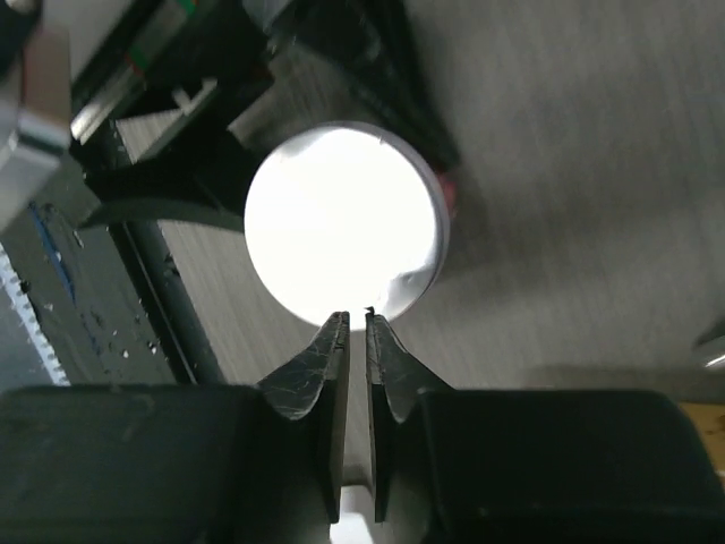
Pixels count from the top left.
Guess how far the metal lid @ (x=348, y=226) is from the lens. Answer in cm. Round it. Spell it out.
Seventeen centimetres.

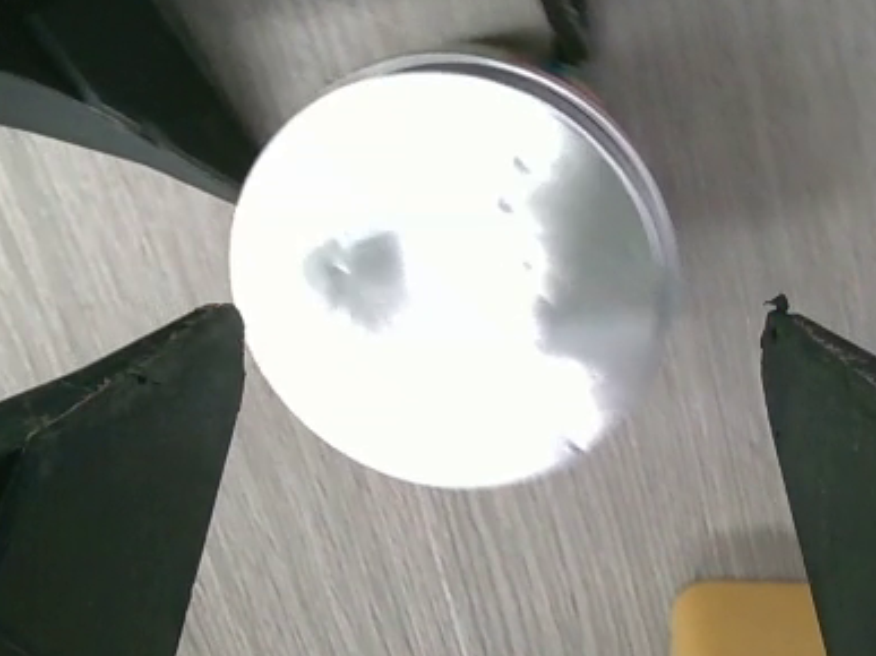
Guess how far the metal lid @ (x=456, y=243) is from the lens. Answer in cm. Round it. Spell it out.
Sixteen centimetres.

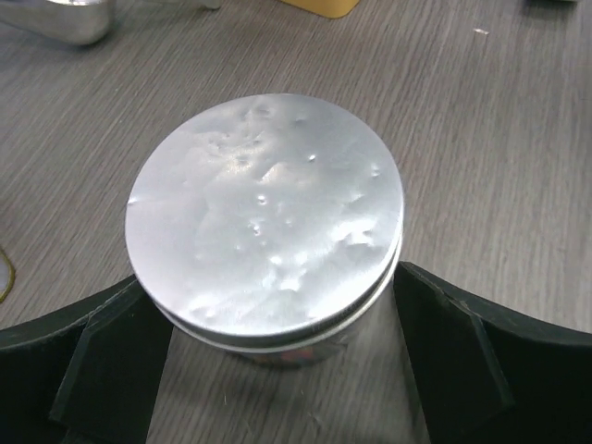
Guess how far the metal lid @ (x=264, y=217) is from the lens. Answer in cm. Round it. Spell it out.
Ten centimetres.

